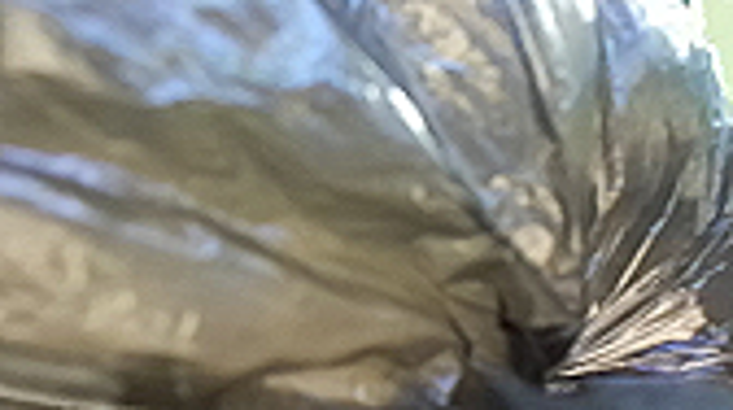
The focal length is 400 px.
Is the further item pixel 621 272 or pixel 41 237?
pixel 621 272

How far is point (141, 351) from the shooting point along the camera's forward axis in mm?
83

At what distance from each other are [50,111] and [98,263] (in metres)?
0.030

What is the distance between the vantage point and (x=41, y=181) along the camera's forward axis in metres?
0.075

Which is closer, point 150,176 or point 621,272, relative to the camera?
point 150,176

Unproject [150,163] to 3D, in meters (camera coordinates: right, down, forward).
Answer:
(-0.046, -0.009, 0.084)

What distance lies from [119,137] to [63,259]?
2.6 centimetres

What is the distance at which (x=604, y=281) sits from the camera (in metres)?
0.137

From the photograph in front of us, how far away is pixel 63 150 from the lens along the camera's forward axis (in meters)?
0.076

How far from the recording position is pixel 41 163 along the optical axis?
7.5cm

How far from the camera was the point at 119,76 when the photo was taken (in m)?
0.080

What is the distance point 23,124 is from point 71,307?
0.036 meters

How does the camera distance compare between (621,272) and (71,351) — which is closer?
(71,351)

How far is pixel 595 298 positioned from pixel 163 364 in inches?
5.23

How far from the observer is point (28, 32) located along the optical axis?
72mm

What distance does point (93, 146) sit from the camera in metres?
0.078

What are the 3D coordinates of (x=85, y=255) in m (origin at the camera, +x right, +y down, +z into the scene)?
(-0.055, 0.010, 0.078)

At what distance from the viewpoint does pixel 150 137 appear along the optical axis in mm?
84

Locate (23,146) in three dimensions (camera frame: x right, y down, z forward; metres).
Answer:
(-0.064, -0.011, 0.074)

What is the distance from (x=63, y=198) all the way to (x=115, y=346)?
0.032 m
